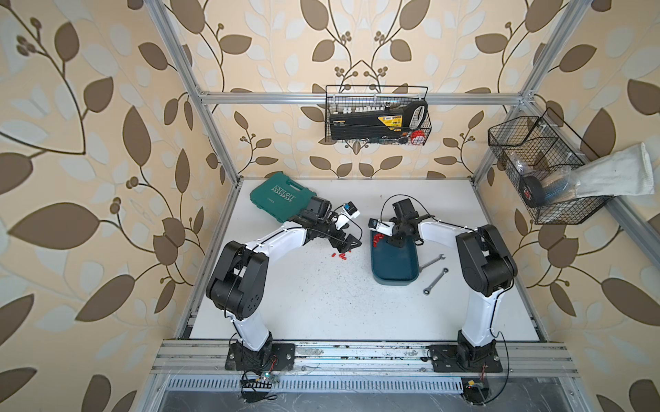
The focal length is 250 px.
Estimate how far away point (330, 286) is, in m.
0.899
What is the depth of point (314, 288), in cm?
89.8
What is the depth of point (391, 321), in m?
0.835
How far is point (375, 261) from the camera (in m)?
0.948
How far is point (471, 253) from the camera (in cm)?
53.3
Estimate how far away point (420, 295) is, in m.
0.877
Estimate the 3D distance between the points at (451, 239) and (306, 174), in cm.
80.9
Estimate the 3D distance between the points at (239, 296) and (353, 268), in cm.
52.7
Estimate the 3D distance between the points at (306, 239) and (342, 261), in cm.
33.4
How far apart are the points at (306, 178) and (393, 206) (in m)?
0.557
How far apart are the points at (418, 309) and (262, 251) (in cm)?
59.8
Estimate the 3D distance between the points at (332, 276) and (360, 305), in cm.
14.4
